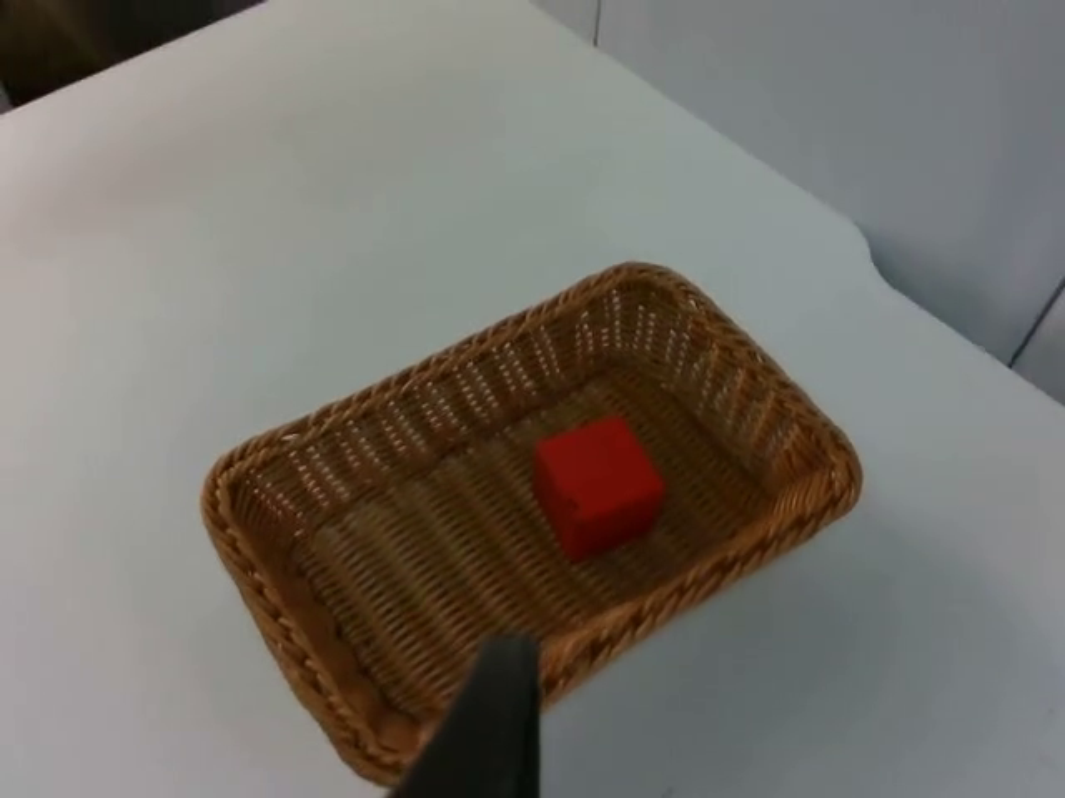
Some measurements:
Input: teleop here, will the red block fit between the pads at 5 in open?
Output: yes
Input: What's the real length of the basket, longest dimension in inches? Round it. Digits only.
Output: 11
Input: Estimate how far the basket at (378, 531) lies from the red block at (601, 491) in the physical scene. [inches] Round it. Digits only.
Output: 5
